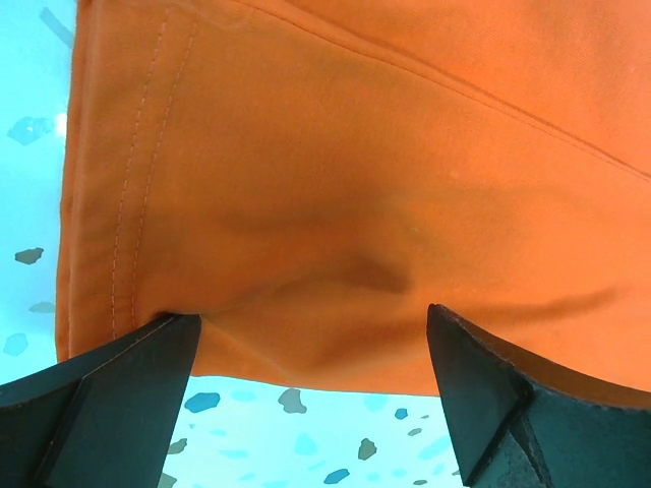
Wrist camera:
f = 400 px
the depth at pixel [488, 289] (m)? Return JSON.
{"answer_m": 0.168}

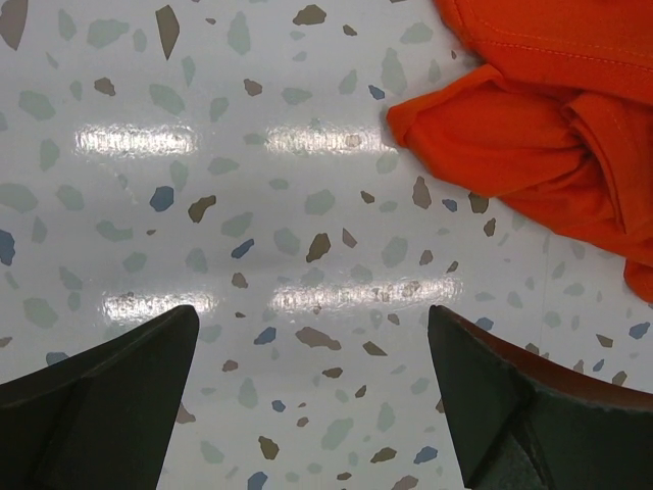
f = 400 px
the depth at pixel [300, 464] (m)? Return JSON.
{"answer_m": 0.271}

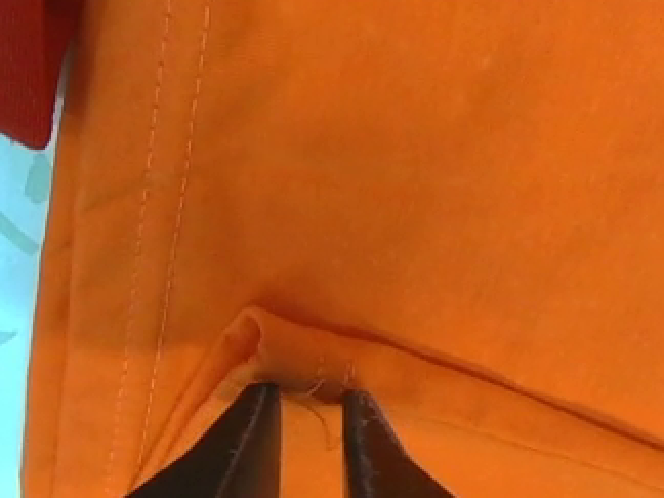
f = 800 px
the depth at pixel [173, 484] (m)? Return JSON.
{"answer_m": 0.096}

